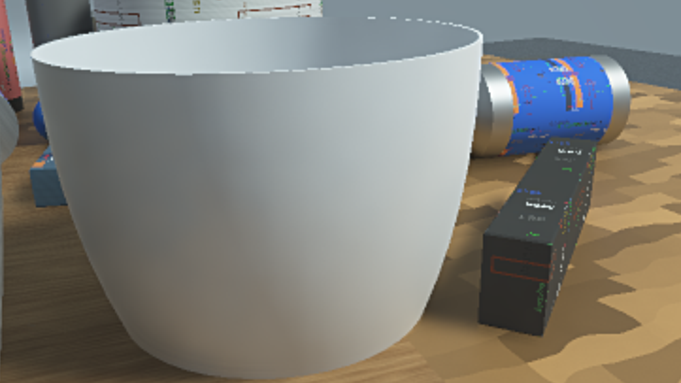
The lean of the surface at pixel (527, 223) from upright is 90 degrees.
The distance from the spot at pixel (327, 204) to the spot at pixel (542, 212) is 0.119 m.
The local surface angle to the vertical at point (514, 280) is 0 degrees.
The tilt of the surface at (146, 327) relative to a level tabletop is 73 degrees.
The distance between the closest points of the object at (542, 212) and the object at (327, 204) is 0.012 m.
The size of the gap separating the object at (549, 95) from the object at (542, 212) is 0.068 m.
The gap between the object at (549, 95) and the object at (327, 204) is 0.118 m.
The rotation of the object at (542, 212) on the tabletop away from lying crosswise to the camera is 65 degrees.
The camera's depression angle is 20 degrees.
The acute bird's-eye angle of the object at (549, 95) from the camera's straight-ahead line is 73 degrees.
